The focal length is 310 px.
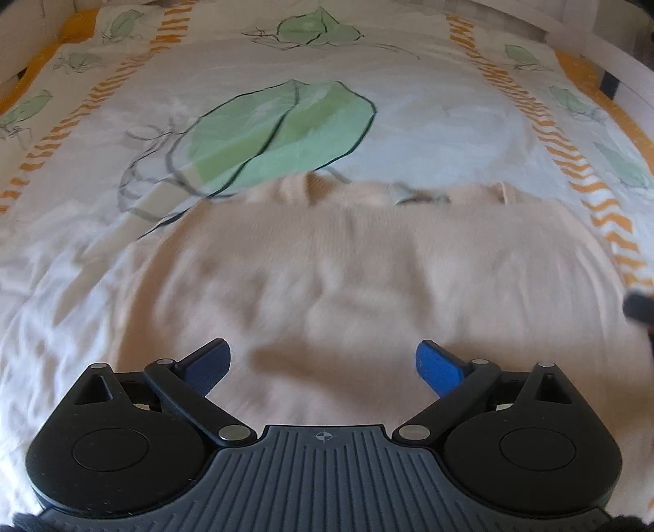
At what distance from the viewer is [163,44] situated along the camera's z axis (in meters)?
0.556

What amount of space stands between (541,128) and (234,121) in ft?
1.511

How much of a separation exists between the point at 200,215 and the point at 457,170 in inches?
8.94

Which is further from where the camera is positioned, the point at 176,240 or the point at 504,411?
the point at 176,240

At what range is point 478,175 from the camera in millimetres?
252

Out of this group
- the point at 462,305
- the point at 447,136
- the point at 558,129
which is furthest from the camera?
the point at 558,129

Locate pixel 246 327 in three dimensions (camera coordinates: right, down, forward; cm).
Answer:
(-4.3, 3.0, 16.4)

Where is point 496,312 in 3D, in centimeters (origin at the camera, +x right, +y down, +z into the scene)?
(10.4, 2.3, 16.0)

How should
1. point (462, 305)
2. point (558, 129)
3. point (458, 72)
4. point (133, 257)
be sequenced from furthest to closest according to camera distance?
point (458, 72) > point (558, 129) > point (133, 257) > point (462, 305)

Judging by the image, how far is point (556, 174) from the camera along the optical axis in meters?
0.279

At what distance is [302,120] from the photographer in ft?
0.967

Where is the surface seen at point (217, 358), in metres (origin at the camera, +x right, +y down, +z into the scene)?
(-0.043, 0.035, 0.117)

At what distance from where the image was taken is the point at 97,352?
15.7 centimetres

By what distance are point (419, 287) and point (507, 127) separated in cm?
32.2

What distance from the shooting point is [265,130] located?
0.284m

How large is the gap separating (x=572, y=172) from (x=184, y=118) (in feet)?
1.716

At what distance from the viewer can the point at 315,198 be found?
227mm

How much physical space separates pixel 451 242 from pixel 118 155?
36.6cm

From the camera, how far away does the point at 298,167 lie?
25.6 cm

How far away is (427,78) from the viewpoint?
0.402 m

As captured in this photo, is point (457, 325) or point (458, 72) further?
point (458, 72)

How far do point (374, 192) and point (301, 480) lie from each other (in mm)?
211

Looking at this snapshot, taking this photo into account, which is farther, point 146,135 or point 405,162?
point 146,135
